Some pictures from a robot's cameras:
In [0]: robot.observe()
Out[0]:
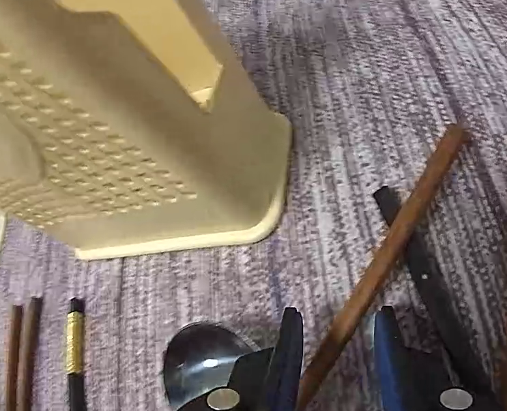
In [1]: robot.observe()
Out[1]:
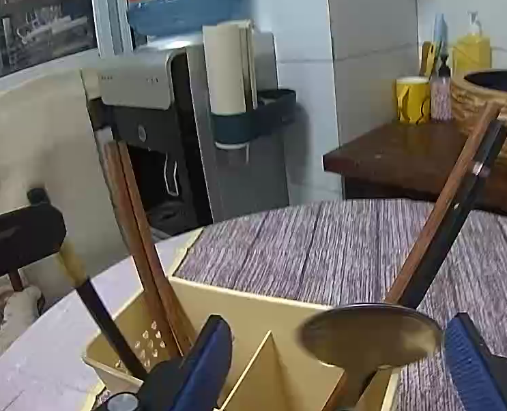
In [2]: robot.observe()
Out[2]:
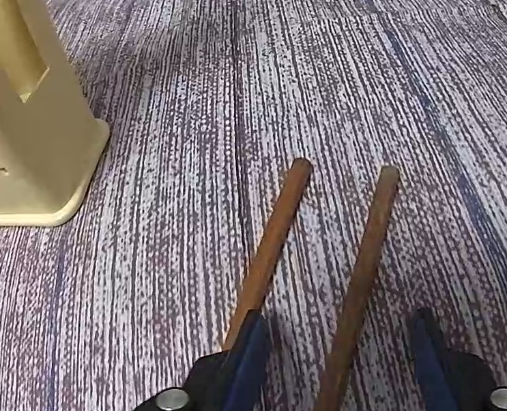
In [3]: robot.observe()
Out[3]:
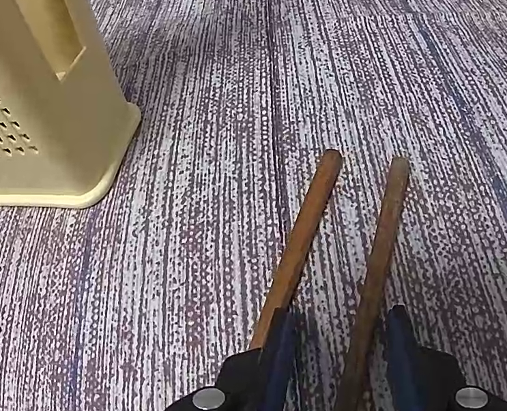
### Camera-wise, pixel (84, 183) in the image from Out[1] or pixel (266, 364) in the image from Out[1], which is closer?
pixel (266, 364) in the image from Out[1]

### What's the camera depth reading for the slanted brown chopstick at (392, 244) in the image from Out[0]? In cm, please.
13.0 centimetres

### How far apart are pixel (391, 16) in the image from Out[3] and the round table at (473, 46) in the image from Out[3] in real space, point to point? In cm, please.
5.1 centimetres

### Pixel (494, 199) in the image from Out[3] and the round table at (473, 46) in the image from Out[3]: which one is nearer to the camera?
pixel (494, 199) in the image from Out[3]

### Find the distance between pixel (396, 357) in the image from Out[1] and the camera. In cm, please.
14.5 centimetres

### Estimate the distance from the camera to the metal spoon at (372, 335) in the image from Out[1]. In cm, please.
14.1 centimetres

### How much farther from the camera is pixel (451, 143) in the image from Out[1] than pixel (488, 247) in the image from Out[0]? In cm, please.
67.5 centimetres

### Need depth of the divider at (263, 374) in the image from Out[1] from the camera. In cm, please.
20.2 centimetres

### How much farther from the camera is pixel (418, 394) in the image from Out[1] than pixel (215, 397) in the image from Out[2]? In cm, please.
21.0 centimetres

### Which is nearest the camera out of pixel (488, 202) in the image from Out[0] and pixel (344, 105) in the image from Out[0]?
pixel (488, 202) in the image from Out[0]

